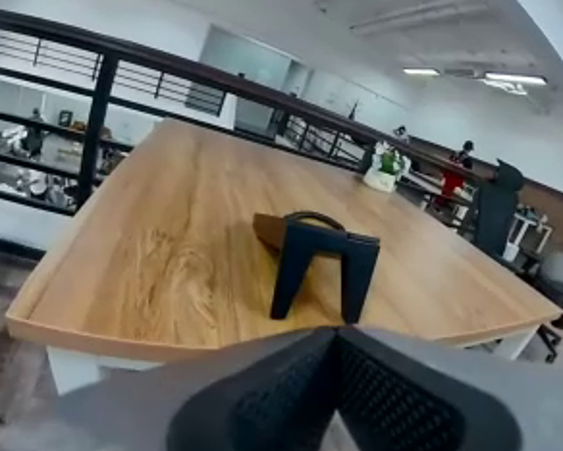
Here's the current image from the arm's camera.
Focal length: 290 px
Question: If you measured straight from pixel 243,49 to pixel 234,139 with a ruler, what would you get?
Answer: Around 556 cm

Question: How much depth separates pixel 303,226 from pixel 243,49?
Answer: Around 513 cm

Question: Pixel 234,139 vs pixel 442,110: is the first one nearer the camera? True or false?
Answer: True

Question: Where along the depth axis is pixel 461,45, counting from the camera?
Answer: Around 367 cm

